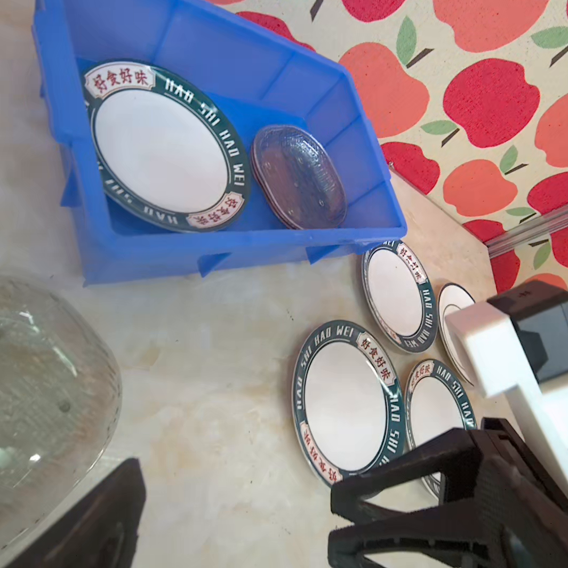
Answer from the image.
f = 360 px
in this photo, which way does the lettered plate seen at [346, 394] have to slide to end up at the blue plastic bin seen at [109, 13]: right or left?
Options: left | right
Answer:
left
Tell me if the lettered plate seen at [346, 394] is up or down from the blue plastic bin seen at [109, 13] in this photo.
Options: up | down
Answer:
down
